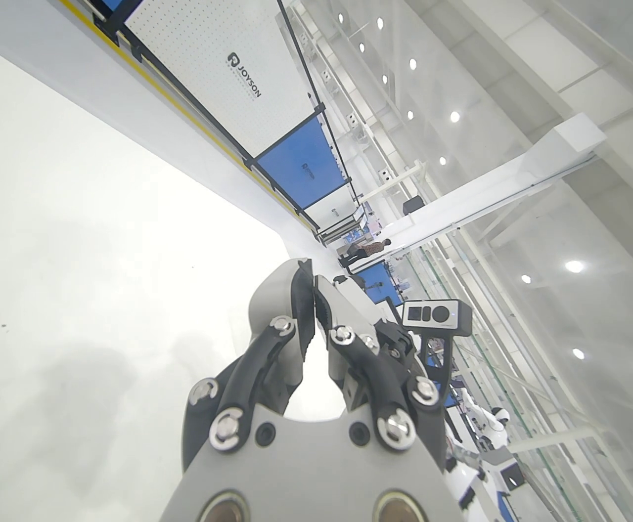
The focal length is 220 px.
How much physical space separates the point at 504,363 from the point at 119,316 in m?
5.134

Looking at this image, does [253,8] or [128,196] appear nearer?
[128,196]

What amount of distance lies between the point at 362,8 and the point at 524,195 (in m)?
4.193

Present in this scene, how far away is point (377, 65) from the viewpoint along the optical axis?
4105 millimetres

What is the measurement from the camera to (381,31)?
365.6 cm

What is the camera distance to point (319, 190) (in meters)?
2.354

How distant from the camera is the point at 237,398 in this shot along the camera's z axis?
6.7 cm

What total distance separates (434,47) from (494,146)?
5.291ft

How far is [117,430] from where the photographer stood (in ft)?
0.615

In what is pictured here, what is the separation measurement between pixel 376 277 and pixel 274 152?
2.248 metres

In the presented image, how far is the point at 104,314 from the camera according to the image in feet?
0.692

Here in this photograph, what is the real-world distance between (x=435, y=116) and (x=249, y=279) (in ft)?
14.211

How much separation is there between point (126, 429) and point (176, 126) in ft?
5.132

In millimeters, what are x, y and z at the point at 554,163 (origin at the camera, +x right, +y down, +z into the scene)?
(2258, -950, 2034)

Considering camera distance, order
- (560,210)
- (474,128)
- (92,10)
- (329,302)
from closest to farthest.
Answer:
1. (329,302)
2. (92,10)
3. (560,210)
4. (474,128)

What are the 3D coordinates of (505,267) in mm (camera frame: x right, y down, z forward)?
(3119, 20, 3509)

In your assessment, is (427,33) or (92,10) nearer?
(92,10)

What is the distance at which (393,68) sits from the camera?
12.253 ft

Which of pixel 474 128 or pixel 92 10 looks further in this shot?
pixel 474 128

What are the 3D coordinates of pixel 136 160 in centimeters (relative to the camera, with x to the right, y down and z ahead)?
(-25.0, -15.2, 31.7)

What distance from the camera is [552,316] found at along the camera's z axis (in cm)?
306.6

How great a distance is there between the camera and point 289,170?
2.031 metres

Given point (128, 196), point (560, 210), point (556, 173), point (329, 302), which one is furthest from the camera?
point (560, 210)
